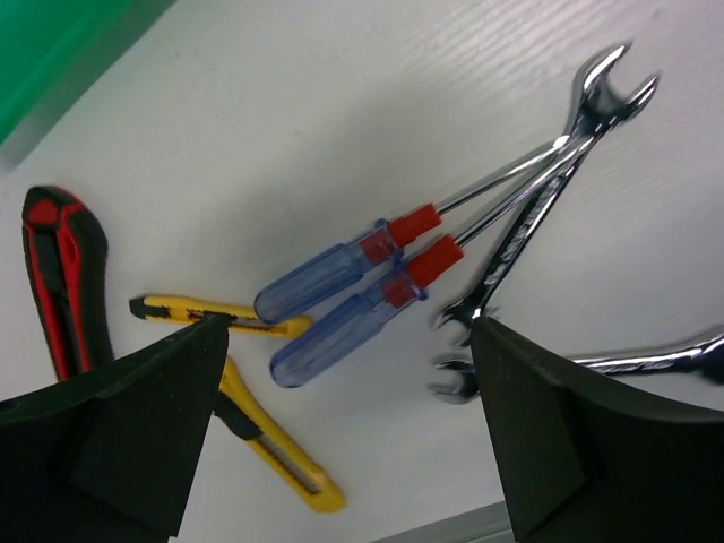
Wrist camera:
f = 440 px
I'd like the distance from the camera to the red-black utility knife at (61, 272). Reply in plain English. 23.3 centimeters, roughly.
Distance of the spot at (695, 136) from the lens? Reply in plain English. Close to 17.8 centimeters.
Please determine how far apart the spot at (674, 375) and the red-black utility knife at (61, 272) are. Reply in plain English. 32.0 centimeters
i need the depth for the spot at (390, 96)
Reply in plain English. Roughly 19.1 centimeters.
